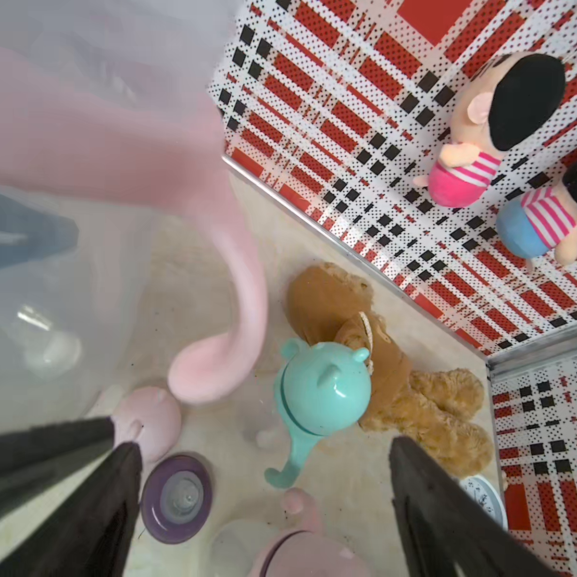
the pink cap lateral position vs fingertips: Left 10.8 centimeters
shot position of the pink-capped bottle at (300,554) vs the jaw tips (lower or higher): Lower
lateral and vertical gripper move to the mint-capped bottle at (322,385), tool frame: Right 4.5 centimeters, down 9.0 centimeters
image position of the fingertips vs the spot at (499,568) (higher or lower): Higher
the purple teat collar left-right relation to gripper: Left
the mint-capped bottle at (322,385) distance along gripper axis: 12.9 centimeters
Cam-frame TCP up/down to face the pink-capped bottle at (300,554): Down
